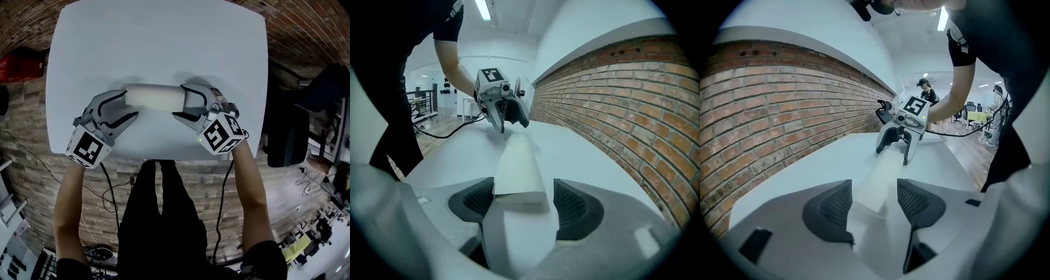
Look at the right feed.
Find the depth of point (869, 97).
1126 millimeters
For this image, determine the depth of point (913, 211).
61 millimeters
Where along the depth axis is point (853, 115), counting from the camera?
834 millimeters
Is the separation between point (863, 147) and the camera under 170 millimeters?
no
